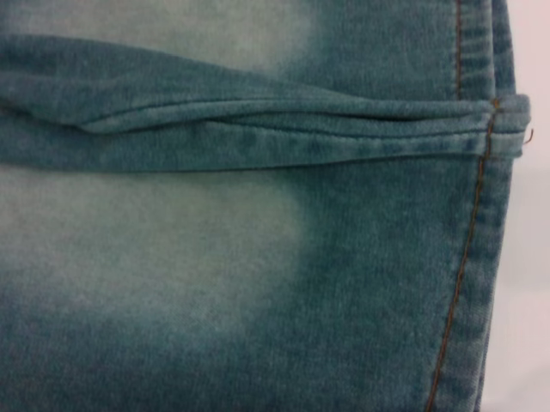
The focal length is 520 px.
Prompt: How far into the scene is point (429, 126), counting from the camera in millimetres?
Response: Approximately 201 millimetres.

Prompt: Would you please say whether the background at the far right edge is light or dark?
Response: The background at the far right edge is light.

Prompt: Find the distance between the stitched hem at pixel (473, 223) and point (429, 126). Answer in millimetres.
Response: Approximately 47 millimetres.

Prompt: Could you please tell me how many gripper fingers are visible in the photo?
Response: None are visible

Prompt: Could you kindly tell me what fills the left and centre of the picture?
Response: A faded blue denim garment

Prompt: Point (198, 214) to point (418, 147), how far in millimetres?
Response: Approximately 99 millimetres.

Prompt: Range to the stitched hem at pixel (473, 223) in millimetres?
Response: Approximately 217 millimetres.

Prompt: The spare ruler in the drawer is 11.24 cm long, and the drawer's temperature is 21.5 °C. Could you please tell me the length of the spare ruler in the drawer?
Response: 11.24 cm

